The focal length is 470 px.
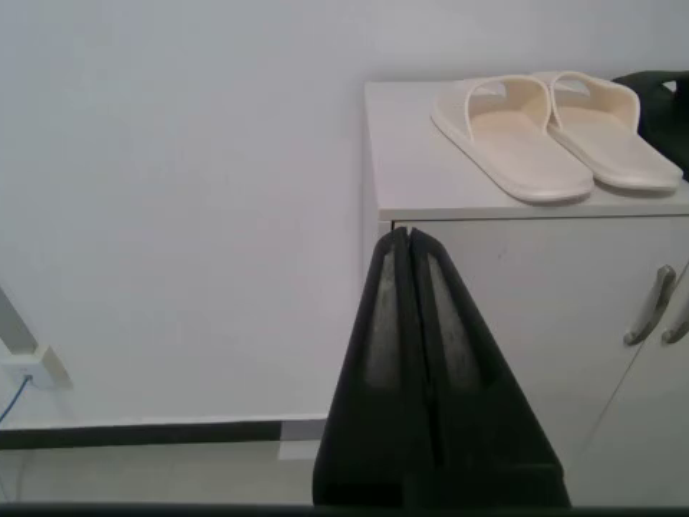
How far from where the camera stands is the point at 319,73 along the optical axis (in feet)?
1.52

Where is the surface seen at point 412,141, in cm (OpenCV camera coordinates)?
(5.1, -8.6, 34.5)

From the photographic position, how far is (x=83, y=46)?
44.3cm

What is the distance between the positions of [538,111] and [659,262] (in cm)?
13.7

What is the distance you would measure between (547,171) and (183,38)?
0.35 meters

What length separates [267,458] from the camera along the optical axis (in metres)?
0.80

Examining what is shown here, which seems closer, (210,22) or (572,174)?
(572,174)

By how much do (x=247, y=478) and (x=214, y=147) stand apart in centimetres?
55.8

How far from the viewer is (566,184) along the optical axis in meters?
0.27

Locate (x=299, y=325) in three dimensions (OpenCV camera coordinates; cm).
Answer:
(-6.3, 9.4, 65.8)

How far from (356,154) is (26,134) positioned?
33.7 cm

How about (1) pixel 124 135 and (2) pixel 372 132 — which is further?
(1) pixel 124 135

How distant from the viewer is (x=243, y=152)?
0.51 m

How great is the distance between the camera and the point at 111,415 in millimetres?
770

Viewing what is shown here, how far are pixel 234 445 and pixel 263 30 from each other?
668 mm

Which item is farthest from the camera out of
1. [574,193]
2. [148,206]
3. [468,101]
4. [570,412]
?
[148,206]

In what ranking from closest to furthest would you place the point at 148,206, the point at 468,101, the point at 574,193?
the point at 574,193 < the point at 468,101 < the point at 148,206

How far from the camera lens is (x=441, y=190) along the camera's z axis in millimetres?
288

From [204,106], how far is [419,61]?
0.22 m

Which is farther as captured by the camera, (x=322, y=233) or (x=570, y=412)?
(x=322, y=233)

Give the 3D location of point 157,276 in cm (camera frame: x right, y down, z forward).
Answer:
(-23.6, 2.3, 60.1)

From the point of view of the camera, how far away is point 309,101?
1.569 ft

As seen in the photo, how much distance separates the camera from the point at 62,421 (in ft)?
2.55
